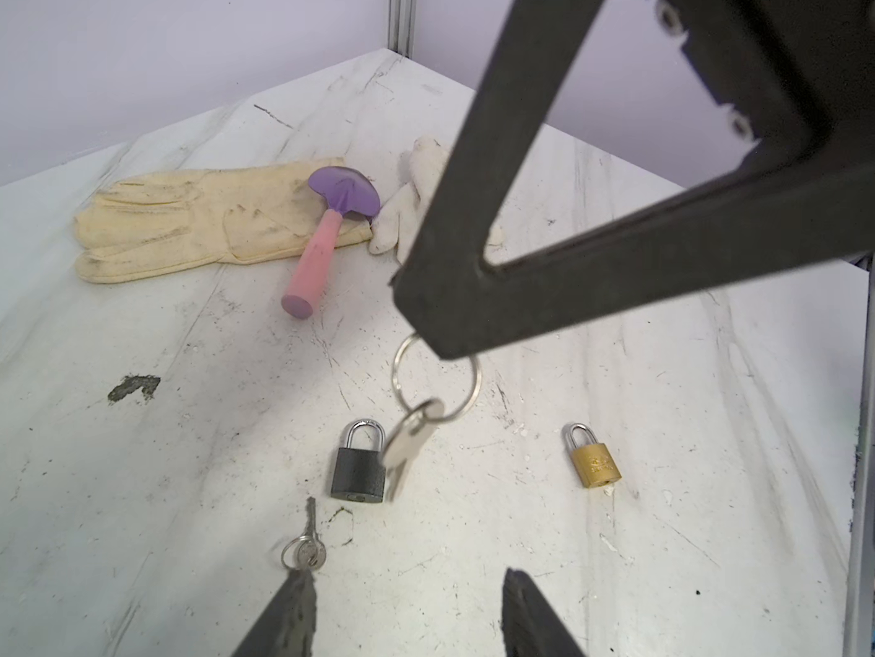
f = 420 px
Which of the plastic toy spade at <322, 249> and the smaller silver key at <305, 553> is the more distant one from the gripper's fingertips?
the plastic toy spade
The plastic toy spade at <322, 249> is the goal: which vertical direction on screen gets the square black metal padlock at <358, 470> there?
up
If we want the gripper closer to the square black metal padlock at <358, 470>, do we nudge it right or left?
left
